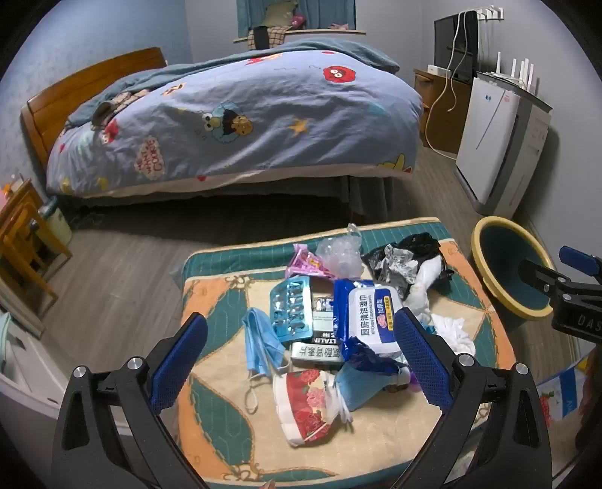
Seen from the camera, which is farther off, the floral paper cup seen at (306, 406) or point (486, 187)? Return JSON.
Answer:
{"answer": "point (486, 187)"}
In the actual world, point (362, 135) is how far from point (465, 222) (meters)? Return JSON.
Answer:
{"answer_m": 0.650}
At what distance from the camera does point (262, 355) appear (meters)? Return JSON.
Answer:
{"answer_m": 0.266}
At what distance from the camera does point (180, 147) appear (meters)? Return JSON.
Answer:
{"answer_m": 0.587}
Am I right that point (170, 149) is closer to the camera than point (385, 429), or not? Return JSON.
Answer:
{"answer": false}
Compute the norm of the vector from the floral paper cup seen at (306, 406) to point (262, 355). [meters] Return JSON.
Answer:
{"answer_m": 0.085}
Distance from point (486, 187) to point (385, 429) (meters)? Return JSON.
Answer:
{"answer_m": 0.976}
